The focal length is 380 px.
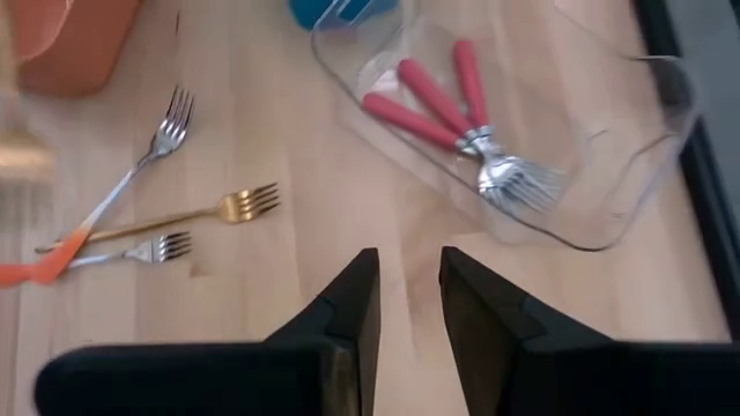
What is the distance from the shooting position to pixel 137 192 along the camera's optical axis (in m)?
0.338

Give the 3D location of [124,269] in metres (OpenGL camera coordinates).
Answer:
(-0.211, -0.053, -0.324)

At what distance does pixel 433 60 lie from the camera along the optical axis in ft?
1.241

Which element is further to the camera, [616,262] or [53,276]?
[616,262]

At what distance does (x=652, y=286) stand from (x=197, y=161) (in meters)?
0.437

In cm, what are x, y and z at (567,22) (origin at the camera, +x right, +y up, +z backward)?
(21.3, 19.8, -39.5)

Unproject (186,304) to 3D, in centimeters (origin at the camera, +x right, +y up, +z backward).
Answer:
(-15.5, -8.2, -32.1)

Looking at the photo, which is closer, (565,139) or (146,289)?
(146,289)

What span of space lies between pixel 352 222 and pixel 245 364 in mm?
308

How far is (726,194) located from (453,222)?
0.259m

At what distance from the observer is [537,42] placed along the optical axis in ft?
1.274

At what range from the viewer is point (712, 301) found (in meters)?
0.344

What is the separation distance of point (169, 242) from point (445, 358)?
0.262 metres

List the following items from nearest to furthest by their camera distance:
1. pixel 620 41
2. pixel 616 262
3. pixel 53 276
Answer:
1. pixel 53 276
2. pixel 616 262
3. pixel 620 41

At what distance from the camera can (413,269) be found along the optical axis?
0.337 metres

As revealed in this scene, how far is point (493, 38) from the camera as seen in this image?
0.387 m

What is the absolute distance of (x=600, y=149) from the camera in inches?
14.49

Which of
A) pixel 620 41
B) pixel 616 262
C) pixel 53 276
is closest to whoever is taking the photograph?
pixel 53 276

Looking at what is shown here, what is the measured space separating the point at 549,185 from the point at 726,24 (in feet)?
0.900

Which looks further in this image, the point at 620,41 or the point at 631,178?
the point at 620,41

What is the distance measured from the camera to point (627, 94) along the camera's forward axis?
1.251 ft

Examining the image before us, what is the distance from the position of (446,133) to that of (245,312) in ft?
0.791

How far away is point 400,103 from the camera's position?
0.367 metres
